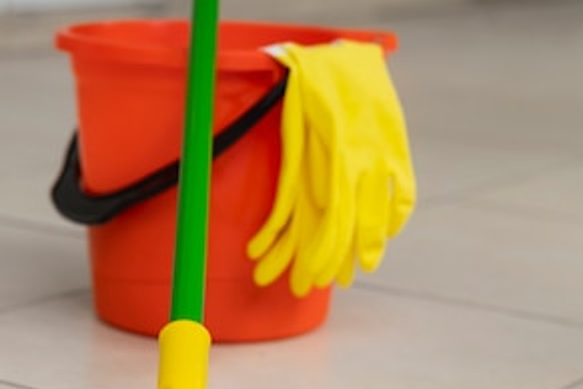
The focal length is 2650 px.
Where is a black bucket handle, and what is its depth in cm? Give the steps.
Location: (151, 183)
Endpoints: (59, 211), (285, 89)
Apparent size = sqrt((285 - 59)^2 + (211 - 89)^2) = 257 px
Real size ≈ 21.9 cm
Distance = focal length * real size / apparent size = 2650 * 21.9 / 257 = 225.8 cm
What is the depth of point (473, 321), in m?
2.344
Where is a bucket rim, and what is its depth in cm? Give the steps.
Location: (175, 41)
Endpoints: (55, 45), (395, 41)
Apparent size = sqrt((395 - 55)^2 + (45 - 41)^2) = 340 px
Real size ≈ 29.3 cm
Distance = focal length * real size / apparent size = 2650 * 29.3 / 340 = 228.4 cm
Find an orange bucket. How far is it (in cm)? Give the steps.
Location: (151, 143)
Endpoints: (159, 19), (215, 339)
Apparent size = sqrt((215 - 159)^2 + (339 - 19)^2) = 325 px
Real size ≈ 27.5 cm
Distance = focal length * real size / apparent size = 2650 * 27.5 / 325 = 224.2 cm
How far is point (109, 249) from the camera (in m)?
2.276
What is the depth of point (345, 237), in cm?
215.1
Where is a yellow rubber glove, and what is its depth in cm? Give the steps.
Location: (335, 167)
Endpoints: (319, 285), (353, 41)
Apparent size = sqrt((353 - 319)^2 + (285 - 41)^2) = 246 px
Real size ≈ 20.2 cm
Distance = focal length * real size / apparent size = 2650 * 20.2 / 246 = 217.6 cm
